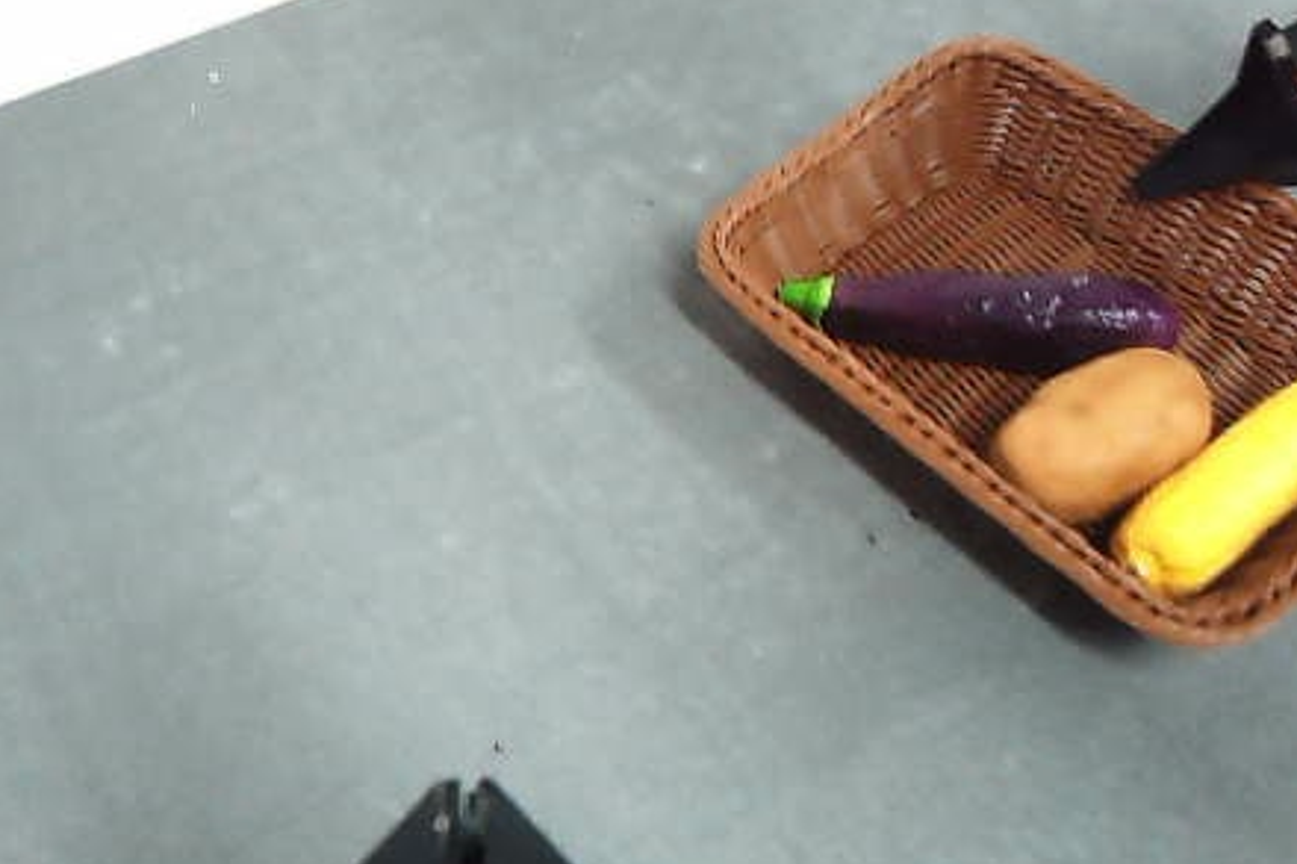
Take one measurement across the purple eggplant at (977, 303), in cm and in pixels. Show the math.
Actual size ≈ 4.0 cm
Endpoints: (976, 362), (978, 271)
Size in the image = √((978 - 976)² + (362 - 271)²) = 91 px
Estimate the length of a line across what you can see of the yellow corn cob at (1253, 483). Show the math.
Actual size ≈ 3.8 cm
Endpoints: (1218, 441), (1284, 520)
Size in the image = √((1284 - 1218)² + (520 - 441)²) = 103 px
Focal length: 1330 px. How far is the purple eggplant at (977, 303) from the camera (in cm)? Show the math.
Depth = focal length × actual size / size in the image = 1330 × 4.0 / 91 = 58.5 cm
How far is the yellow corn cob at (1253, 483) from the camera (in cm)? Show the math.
Depth = focal length × actual size / size in the image = 1330 × 3.8 / 103 = 49.1 cm
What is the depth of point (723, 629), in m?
0.56
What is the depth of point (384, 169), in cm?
74.3
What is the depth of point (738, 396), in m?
0.63
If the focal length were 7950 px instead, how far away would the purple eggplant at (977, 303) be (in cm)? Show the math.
Depth = focal length × actual size / size in the image = 7950 × 4.0 / 91 = 349.5 cm
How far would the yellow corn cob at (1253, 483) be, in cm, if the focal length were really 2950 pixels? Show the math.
Depth = focal length × actual size / size in the image = 2950 × 3.8 / 103 = 108.8 cm
